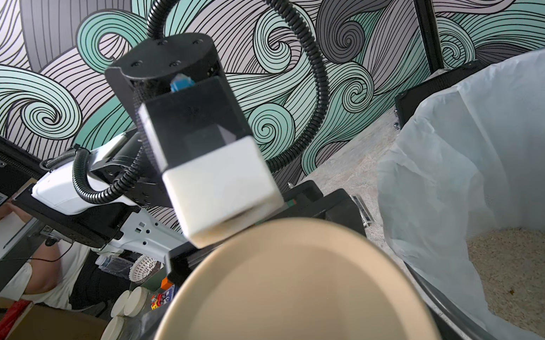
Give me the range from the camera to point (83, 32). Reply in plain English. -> 55.8 centimetres from the camera.
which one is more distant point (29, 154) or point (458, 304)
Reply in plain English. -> Point (29, 154), by depth.
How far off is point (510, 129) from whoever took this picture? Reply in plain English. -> It's 23.5 centimetres away.
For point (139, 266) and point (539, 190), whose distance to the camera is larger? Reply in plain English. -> Point (139, 266), I'd say.
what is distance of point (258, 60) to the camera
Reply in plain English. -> 64.8 centimetres or so.
